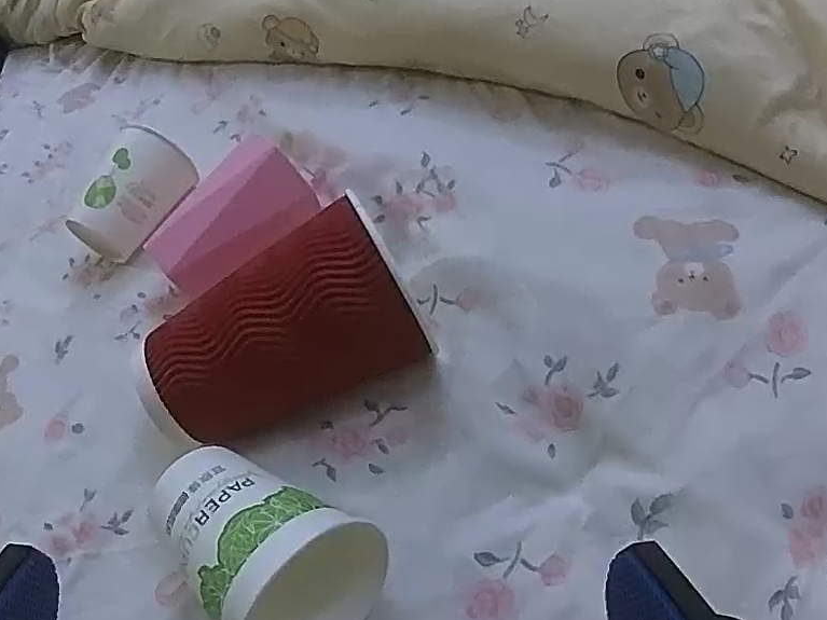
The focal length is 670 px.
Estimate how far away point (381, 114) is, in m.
0.41
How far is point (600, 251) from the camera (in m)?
0.30
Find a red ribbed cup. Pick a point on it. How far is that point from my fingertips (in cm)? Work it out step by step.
Where the fingertips would meet: at (338, 544), depth ≈ 12.9 cm
Red ribbed cup: at (315, 317), depth ≈ 27.7 cm
Ahead = object depth − fingertip depth = 27.7 − 12.9 = 14.8 cm
Right of the fingertips ≈ -0.8 cm
Down from the fingertips ≈ -5.5 cm
Straight-line distance = √(ahead² + right² + down²) = √(14.8² + (-0.8)² + (-5.5)²) = 15.8 cm
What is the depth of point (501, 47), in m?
0.35
